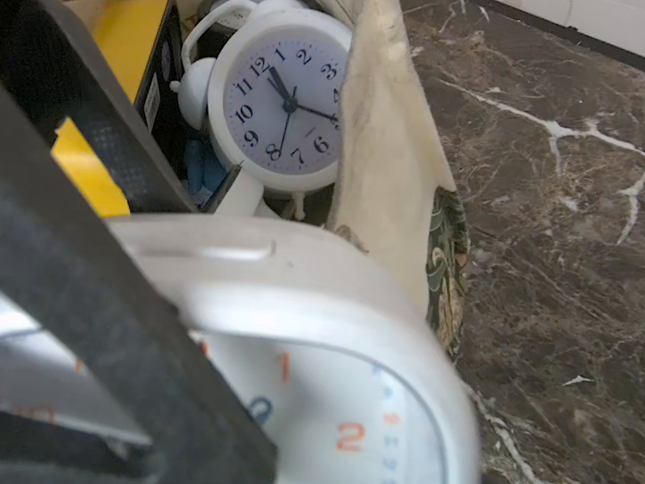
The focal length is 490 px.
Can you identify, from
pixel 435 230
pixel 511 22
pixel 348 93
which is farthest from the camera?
pixel 511 22

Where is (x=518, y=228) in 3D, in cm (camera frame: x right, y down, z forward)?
(13.8, -1.2, 43.1)

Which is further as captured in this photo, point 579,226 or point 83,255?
point 579,226

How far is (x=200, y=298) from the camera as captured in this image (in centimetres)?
6.9

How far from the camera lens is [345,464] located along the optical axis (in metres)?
0.084

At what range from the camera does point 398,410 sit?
0.267ft

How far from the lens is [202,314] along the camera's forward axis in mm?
69

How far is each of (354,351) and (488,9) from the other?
1.776 feet

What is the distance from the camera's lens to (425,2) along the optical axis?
54.2 cm

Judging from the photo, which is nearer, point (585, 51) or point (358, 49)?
point (358, 49)

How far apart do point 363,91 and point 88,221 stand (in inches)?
7.16

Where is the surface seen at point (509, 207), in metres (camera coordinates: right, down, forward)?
(0.135, -0.028, 0.439)

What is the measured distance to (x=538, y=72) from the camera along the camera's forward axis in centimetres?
50.3

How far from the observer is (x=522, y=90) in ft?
1.617

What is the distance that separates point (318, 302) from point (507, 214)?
15.33 inches

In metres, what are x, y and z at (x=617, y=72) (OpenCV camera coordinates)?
(0.240, -0.139, 0.505)

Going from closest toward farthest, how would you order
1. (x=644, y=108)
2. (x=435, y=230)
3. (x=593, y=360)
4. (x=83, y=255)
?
(x=83, y=255) < (x=435, y=230) < (x=593, y=360) < (x=644, y=108)

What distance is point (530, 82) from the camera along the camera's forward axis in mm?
498

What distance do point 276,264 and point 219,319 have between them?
0.48 inches

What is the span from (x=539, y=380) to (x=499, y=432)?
0.044 meters

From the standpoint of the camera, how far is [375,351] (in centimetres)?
7.4

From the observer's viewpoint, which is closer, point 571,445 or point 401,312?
point 401,312

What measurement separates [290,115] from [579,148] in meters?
0.301
